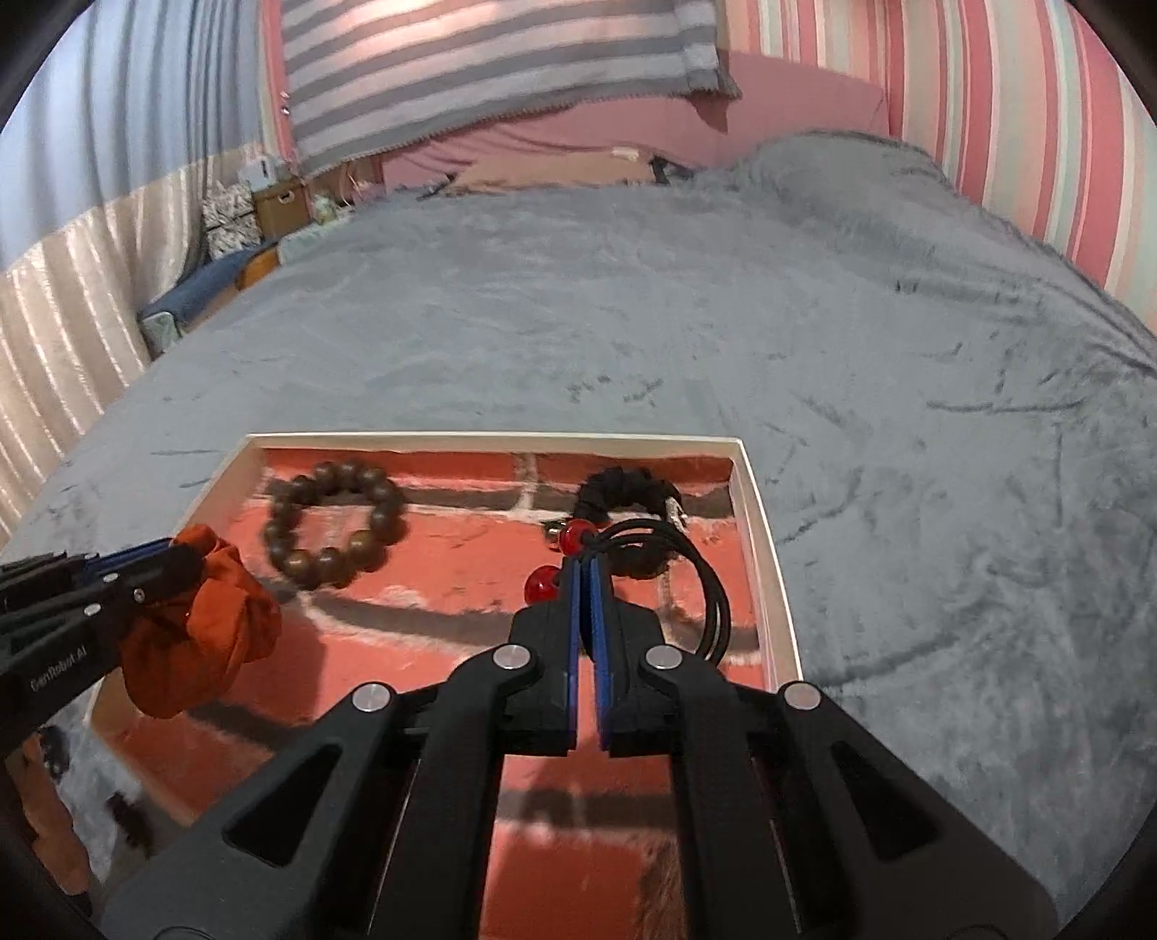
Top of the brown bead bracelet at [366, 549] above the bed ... 2.1 centimetres
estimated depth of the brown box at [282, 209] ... 148.3 centimetres
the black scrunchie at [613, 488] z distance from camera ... 23.2 centimetres
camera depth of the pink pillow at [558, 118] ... 124.9 centimetres
